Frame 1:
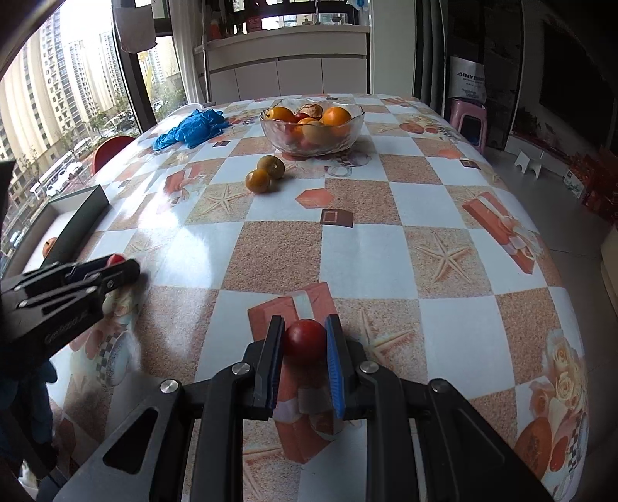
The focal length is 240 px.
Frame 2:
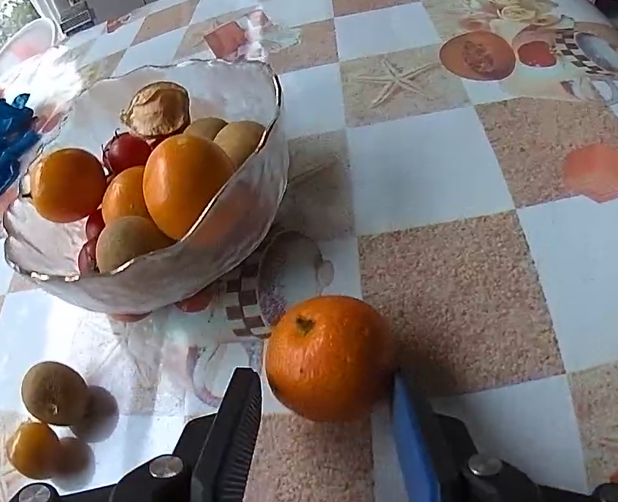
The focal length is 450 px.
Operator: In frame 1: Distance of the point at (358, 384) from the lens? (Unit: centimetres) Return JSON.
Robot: {"value_cm": 7.1}
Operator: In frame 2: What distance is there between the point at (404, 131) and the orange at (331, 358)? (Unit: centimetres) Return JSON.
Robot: {"value_cm": 12.6}
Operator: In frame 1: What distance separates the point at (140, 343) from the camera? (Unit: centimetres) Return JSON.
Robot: {"value_cm": 12.6}
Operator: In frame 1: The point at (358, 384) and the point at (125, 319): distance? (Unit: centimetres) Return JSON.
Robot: {"value_cm": 16.6}
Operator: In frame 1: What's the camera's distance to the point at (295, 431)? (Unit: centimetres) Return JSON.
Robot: {"value_cm": 9.5}
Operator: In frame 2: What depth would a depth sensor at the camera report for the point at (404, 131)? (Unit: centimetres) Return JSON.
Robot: {"value_cm": 19.8}
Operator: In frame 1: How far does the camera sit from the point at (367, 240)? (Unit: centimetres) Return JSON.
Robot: {"value_cm": 16.8}
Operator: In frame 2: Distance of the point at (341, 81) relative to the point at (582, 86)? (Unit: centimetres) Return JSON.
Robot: {"value_cm": 12.8}
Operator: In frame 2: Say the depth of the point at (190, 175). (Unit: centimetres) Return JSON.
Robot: {"value_cm": 13.4}
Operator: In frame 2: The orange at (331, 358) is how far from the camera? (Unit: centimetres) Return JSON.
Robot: {"value_cm": 11.1}
